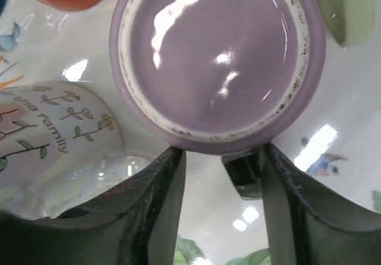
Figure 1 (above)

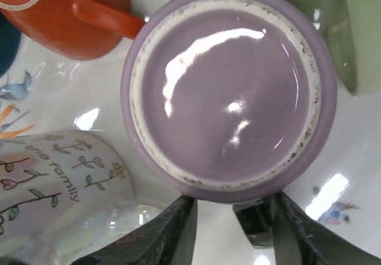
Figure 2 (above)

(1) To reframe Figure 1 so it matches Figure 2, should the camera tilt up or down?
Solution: Up
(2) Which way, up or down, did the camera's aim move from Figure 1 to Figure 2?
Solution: Up
